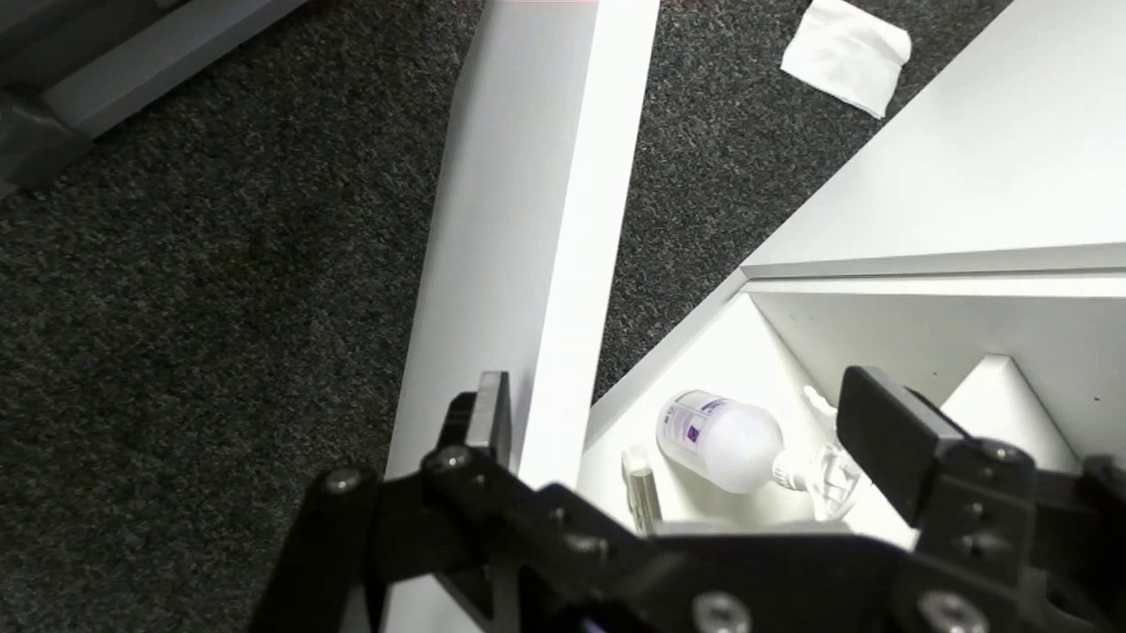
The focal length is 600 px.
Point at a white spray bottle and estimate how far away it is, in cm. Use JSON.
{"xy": [721, 443], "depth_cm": 56.5}
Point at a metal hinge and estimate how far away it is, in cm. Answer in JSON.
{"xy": [642, 498], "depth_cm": 66.3}
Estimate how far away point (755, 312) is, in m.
0.709
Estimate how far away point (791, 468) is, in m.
0.499
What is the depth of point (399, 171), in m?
0.751
